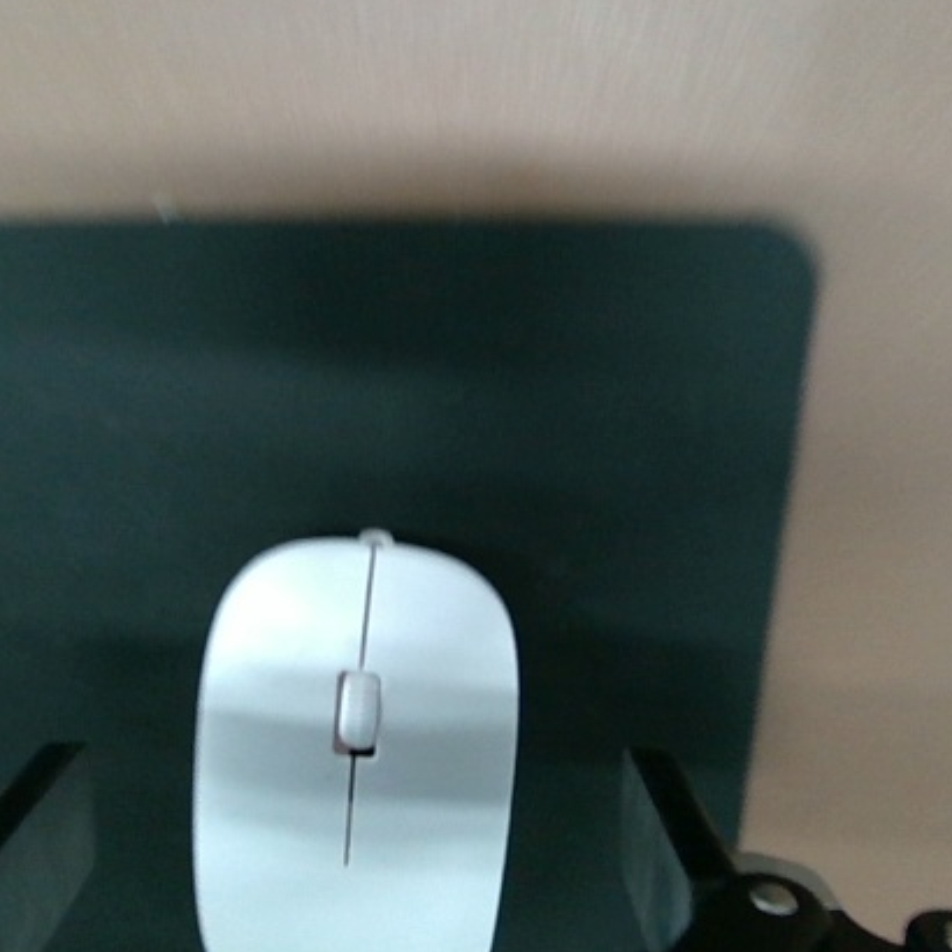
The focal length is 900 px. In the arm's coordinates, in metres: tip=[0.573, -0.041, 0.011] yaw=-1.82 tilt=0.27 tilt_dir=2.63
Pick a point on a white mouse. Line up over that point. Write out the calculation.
White mouse: pixel (358, 662)
Going straight down, the gripper lands at: (363, 747)
Error right in the image: about 0.000 m
Error up in the image: about 0.016 m
Image right, in the arm's axes = (cos(yaw), sin(yaw)) = (cos(-1.82), sin(-1.82)) = (-0.247, -0.969)
Image up, in the arm's axes = (-sin(yaw), cos(yaw)) = (0.969, -0.247)
Move = error right * image right + error up * image up = 0.000 * (-0.247, -0.969) + 0.016 * (0.969, -0.247) = (0.016, -0.004) m
New position = tip + move = (0.573, -0.041) + (0.016, -0.004) = (0.589, -0.045) m
Distance to move = sqrt(0.016^2 + (-0.004)^2) = 0.016 m
Lined up to begin with (within 0.02 m)? 0.016 < 0.02, so yes
